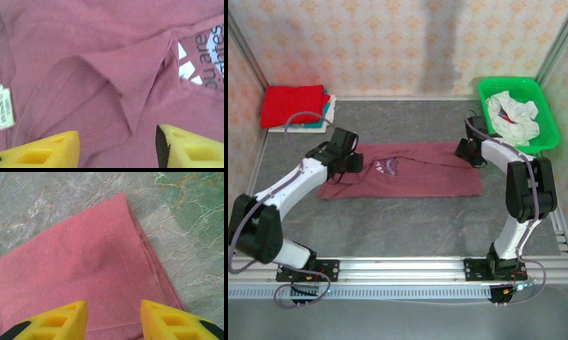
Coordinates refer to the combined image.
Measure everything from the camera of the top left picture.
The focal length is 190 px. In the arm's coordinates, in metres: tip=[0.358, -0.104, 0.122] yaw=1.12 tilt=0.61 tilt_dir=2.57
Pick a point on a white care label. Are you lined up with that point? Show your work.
White care label: pixel (4, 108)
Where the gripper would land if it went straight down: (110, 113)
Gap right in the image ≈ -0.112 m
Gap up in the image ≈ 0.007 m
Image right, in the arm's axes = (cos(yaw), sin(yaw)) = (cos(1.12), sin(1.12)) = (0.436, 0.900)
Image up, in the arm's axes = (-sin(yaw), cos(yaw)) = (-0.900, 0.436)
Move = gap right · image right + gap up · image up = -0.112 · (0.436, 0.900) + 0.007 · (-0.900, 0.436) = (-0.055, -0.098) m
Target = tip + move = (0.358, -0.104) + (-0.055, -0.098) = (0.303, -0.202) m
Length of the move = √((-0.055)² + (-0.098)²) = 0.112 m
Lined up (within 0.02 m)? 0.112 ≥ 0.02, so no
